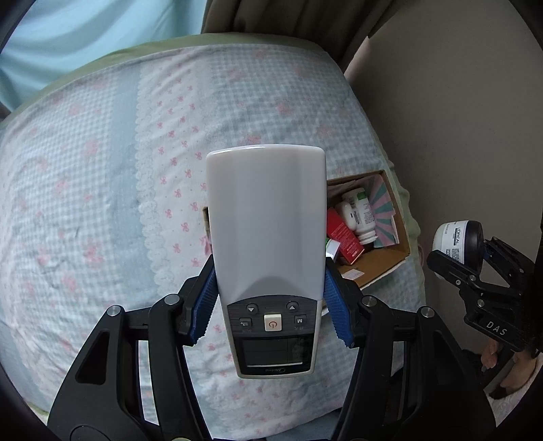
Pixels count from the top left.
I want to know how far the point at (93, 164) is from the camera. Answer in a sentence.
Measured from the camera, the point at (93, 164) is 0.299 meters away.
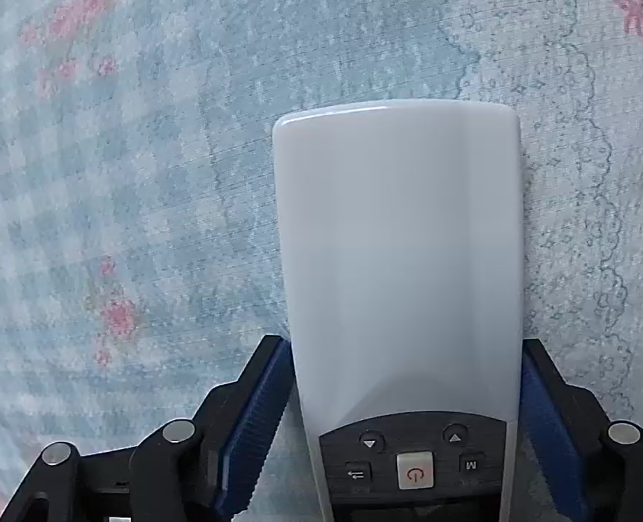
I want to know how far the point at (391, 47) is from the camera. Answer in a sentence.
Measured from the camera, the point at (391, 47) is 0.102 meters away.
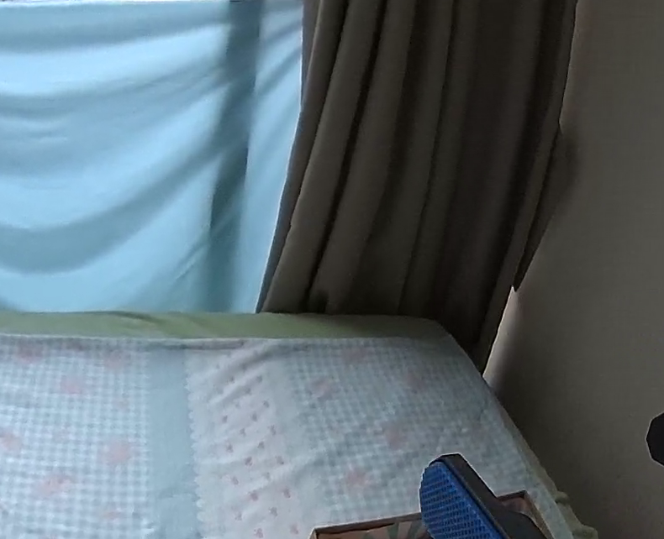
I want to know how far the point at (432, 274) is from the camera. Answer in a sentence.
Measured from the camera, the point at (432, 274) is 1.202 meters away.
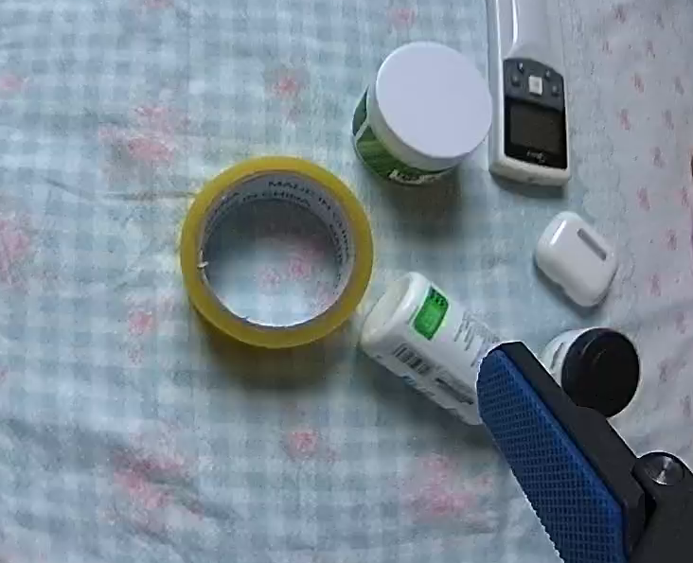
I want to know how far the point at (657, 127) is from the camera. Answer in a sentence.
Measured from the camera, the point at (657, 127) is 0.397 meters away.
